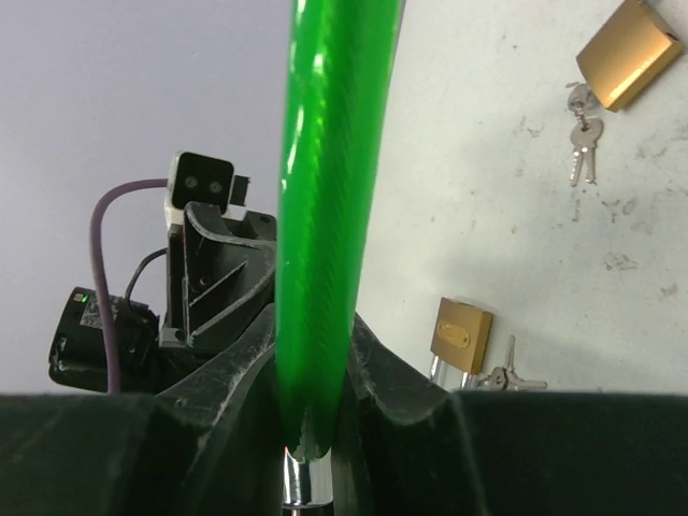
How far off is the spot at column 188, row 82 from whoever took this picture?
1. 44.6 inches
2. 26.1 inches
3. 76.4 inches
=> 2
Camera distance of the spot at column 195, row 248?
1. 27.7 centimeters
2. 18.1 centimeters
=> 1
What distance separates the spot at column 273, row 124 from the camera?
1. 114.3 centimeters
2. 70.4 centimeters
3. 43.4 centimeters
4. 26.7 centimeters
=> 2
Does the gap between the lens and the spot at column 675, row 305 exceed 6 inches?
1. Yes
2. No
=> 1
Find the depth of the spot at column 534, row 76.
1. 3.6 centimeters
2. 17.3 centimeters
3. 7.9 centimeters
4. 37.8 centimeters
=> 4
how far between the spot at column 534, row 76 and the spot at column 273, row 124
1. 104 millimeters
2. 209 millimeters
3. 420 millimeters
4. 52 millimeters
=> 3
